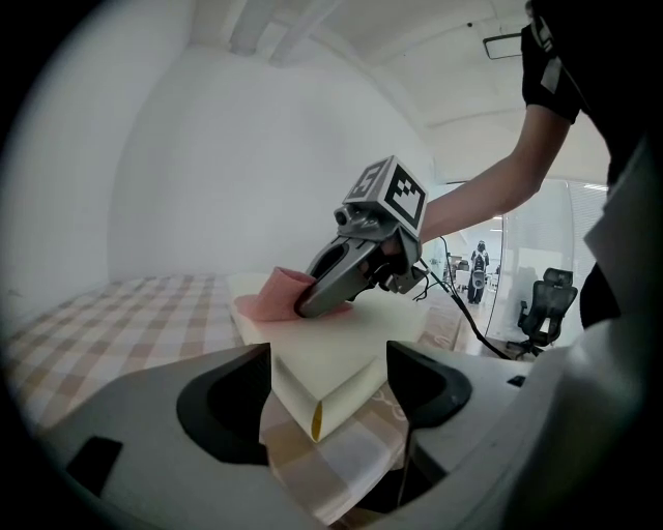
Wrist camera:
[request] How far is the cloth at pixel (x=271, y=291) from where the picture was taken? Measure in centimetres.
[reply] 13.1 centimetres or so.
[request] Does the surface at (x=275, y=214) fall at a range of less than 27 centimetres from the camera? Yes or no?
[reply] No.
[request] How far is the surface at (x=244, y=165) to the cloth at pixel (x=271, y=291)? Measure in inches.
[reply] About 25.7 inches.
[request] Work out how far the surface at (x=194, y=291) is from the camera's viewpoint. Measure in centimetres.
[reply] Roughly 33.4 centimetres from the viewpoint.
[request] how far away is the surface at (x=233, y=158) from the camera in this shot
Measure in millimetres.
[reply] The depth is 490 millimetres.
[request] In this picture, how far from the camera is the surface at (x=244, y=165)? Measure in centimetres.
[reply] The depth is 52.2 centimetres.
